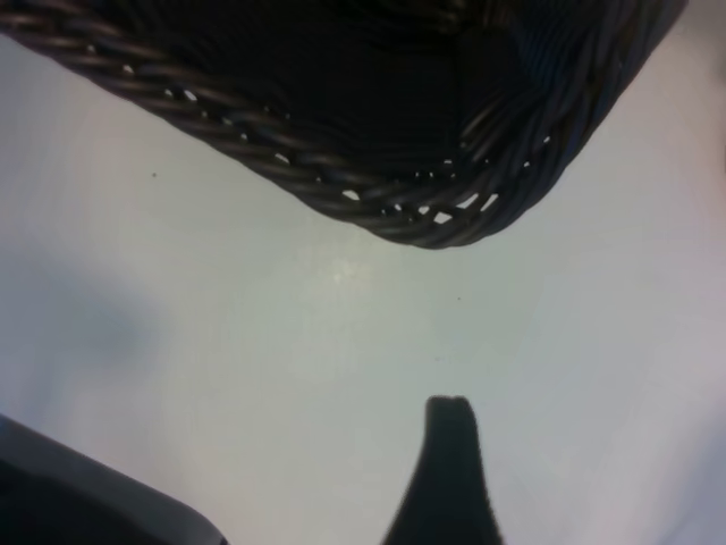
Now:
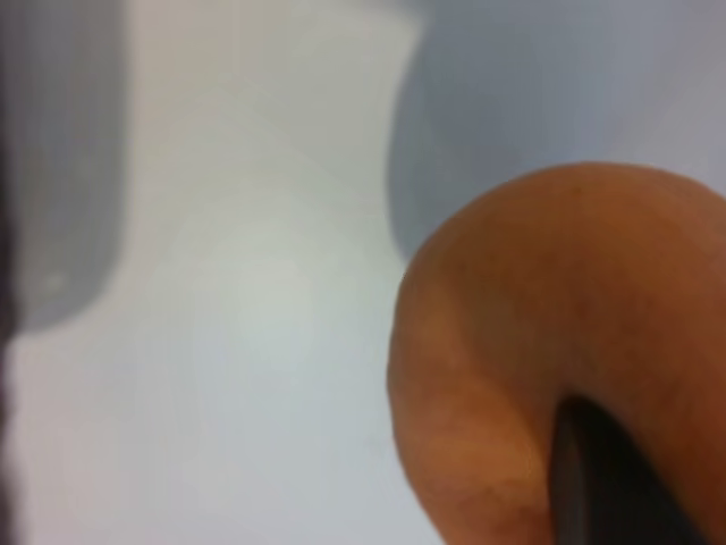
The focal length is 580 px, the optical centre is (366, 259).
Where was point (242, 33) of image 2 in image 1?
out of view
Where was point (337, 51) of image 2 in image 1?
out of view
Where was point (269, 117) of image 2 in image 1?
out of view
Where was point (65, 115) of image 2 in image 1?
out of view
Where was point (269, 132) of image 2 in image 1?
out of view
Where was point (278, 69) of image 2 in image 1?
out of view
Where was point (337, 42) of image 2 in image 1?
out of view
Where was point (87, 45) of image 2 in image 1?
out of view
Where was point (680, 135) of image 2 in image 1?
out of view
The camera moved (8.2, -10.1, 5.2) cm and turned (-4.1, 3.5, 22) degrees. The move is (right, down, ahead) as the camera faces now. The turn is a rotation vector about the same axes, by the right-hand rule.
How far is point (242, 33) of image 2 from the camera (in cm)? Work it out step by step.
Match in image 1: out of view, so can't triangulate
Depth by eye: about 10.5 cm
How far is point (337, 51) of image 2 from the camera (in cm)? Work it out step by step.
Match in image 1: out of view, so can't triangulate
Depth by eye: about 10.9 cm
